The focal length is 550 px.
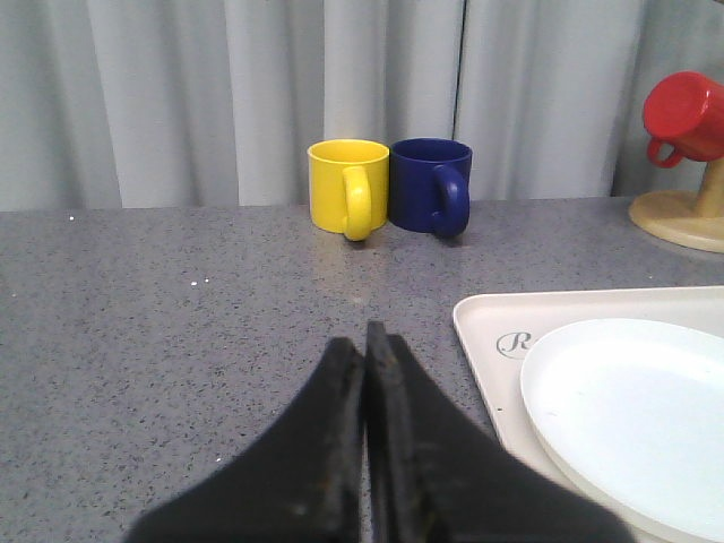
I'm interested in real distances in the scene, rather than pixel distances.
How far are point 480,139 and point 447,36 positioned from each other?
12.3 cm

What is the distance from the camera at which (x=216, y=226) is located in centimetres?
61.9

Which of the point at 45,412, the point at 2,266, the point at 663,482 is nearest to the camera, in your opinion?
the point at 663,482

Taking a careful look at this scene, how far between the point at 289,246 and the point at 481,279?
0.20 meters

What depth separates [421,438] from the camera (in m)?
0.08

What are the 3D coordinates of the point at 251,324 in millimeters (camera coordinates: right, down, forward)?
(-90, 63, 446)

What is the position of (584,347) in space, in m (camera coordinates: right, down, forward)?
(0.160, 0.073, 0.403)

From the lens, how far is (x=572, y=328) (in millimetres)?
406

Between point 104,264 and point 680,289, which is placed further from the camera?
point 104,264

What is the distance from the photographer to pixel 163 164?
2.146 feet

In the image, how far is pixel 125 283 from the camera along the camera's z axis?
505 millimetres

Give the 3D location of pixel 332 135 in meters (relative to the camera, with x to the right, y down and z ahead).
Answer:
(-0.036, -0.130, 0.648)

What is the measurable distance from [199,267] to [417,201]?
23.3cm

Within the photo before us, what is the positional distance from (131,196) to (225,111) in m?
0.15

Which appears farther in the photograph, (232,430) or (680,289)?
(680,289)

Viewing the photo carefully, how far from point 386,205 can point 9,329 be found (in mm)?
371

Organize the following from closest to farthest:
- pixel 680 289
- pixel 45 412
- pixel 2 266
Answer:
1. pixel 45 412
2. pixel 680 289
3. pixel 2 266

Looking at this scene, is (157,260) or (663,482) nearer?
(663,482)

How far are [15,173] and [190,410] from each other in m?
0.45

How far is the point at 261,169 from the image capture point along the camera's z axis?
0.66m

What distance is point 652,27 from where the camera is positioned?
2.019ft

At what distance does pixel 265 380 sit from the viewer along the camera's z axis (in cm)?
38.5

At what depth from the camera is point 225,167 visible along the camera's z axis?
682mm
